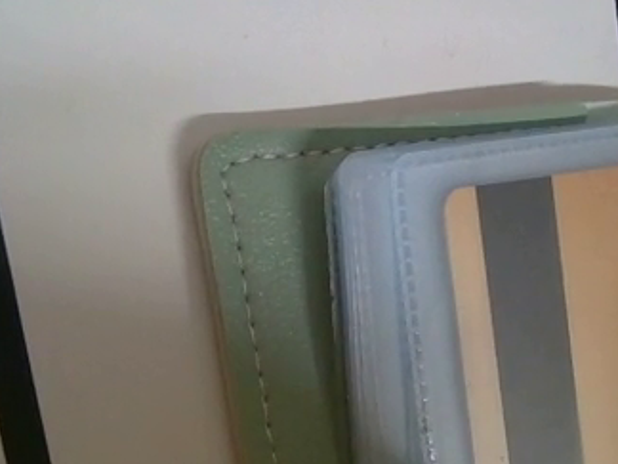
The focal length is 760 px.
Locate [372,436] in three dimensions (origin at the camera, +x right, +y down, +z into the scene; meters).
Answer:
(0.008, 0.025, 0.091)

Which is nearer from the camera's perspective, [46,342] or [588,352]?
[46,342]

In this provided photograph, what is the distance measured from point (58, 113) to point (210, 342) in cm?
2.9

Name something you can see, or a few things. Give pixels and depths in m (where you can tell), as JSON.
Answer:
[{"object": "tan credit card", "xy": [617, 361], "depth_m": 0.106}, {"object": "clear sleeve", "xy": [388, 380]}]

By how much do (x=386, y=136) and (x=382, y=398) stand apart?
0.034 m

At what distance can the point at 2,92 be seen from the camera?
81 mm

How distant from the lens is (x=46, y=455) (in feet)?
0.264

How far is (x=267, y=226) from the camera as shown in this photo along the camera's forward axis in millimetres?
92

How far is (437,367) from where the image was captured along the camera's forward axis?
9.3 centimetres

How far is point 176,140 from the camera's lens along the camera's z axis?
0.288ft

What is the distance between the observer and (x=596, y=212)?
106mm

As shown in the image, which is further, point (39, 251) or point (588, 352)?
point (588, 352)

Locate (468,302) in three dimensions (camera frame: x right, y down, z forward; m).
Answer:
(0.020, 0.009, 0.095)

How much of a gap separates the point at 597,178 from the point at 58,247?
7.4cm

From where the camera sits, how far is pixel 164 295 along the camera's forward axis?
0.086 m

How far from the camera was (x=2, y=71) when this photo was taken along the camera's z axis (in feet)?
0.265

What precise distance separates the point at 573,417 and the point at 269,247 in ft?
0.162
